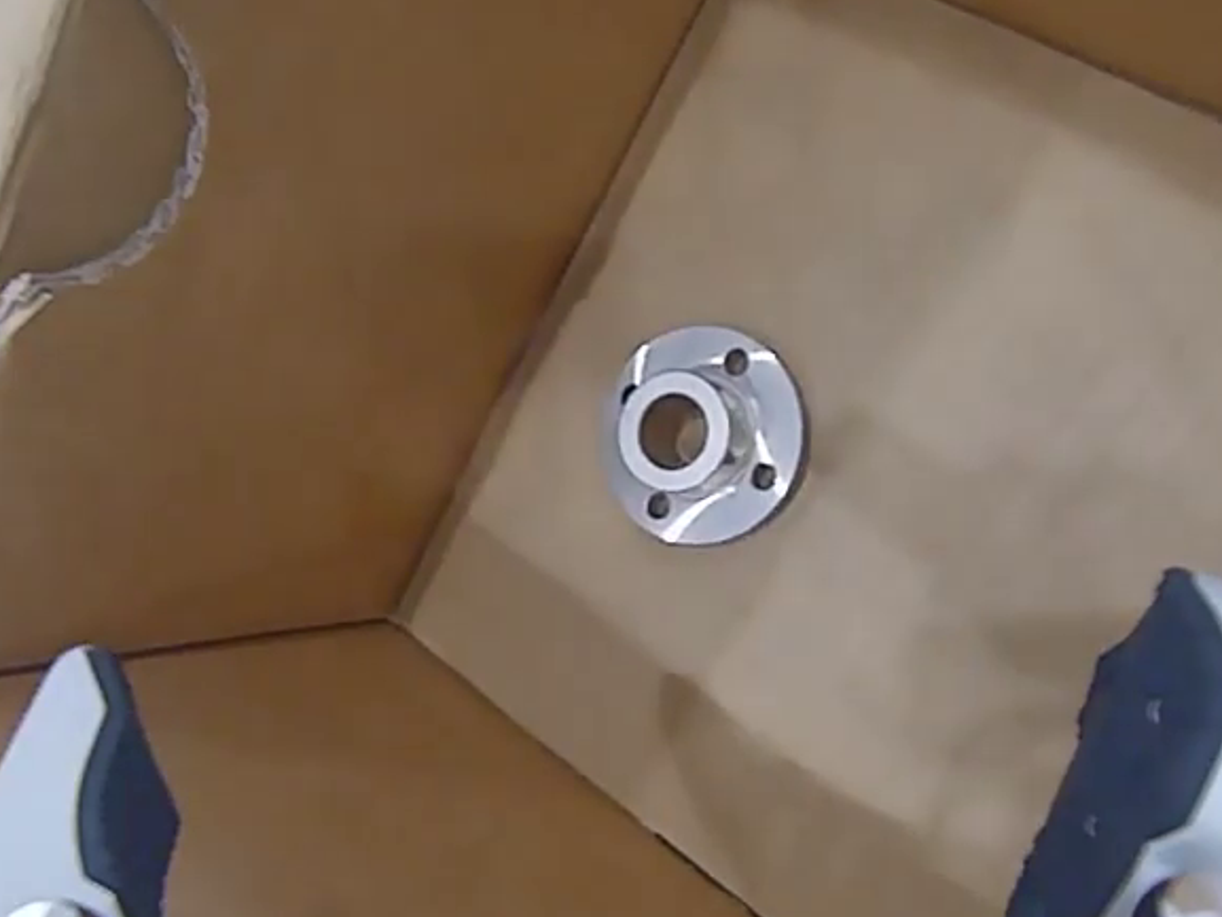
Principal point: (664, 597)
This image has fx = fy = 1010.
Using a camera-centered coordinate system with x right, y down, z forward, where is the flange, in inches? 0.7, -1.5, 9.6
